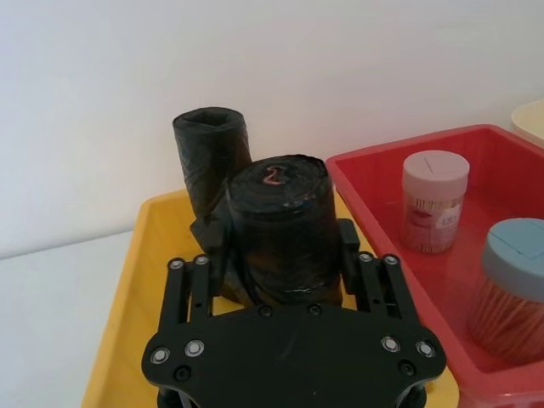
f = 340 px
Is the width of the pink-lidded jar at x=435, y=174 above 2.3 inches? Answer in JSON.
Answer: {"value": false}
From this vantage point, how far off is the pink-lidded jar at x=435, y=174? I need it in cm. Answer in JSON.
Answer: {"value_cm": 26.6}
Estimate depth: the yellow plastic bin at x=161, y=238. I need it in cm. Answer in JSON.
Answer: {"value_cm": 34.4}
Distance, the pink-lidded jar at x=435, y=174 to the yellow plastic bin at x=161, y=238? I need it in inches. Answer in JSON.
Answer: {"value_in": 10.3}
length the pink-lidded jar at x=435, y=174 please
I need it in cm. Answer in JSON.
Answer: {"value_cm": 9.2}
